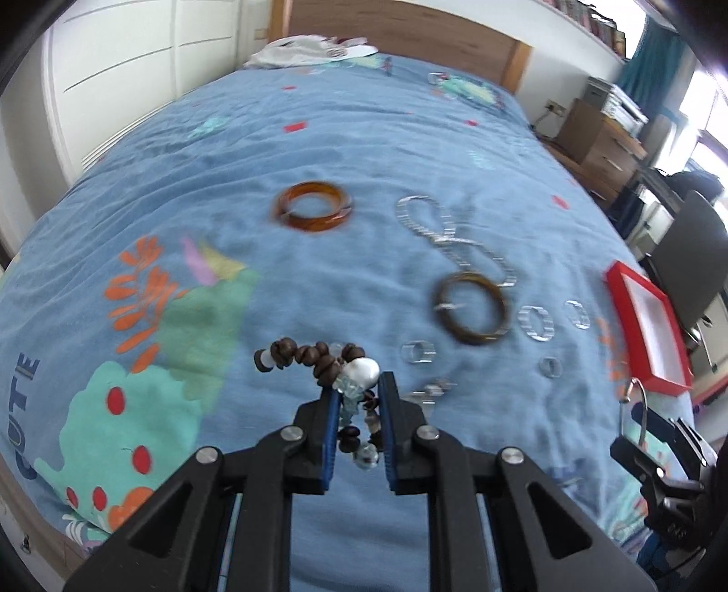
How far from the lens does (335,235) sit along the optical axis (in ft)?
0.862

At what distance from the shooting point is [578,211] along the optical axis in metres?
0.456

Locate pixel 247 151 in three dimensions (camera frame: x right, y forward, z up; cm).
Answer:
(-15.8, 32.4, 21.6)

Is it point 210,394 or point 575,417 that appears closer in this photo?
point 210,394

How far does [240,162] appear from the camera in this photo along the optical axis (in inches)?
12.10

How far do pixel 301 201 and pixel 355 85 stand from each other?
726mm

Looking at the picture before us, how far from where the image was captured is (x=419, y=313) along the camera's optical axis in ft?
0.759

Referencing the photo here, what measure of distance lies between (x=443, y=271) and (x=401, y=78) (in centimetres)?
117.1

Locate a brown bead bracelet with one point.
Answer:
(319, 358)

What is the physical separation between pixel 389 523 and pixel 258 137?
490 mm

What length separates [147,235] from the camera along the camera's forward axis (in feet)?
0.759

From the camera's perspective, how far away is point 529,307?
250 millimetres

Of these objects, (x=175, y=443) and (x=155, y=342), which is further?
(x=155, y=342)

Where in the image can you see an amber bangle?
(314, 212)

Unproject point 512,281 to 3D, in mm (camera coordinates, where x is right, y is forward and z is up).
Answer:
(161, 266, 27)

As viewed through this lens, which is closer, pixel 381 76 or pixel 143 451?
pixel 143 451

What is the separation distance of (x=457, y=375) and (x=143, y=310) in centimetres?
27.1

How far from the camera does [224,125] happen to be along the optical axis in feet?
1.285

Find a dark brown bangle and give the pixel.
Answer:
(471, 308)

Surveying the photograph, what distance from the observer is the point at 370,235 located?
26.9cm
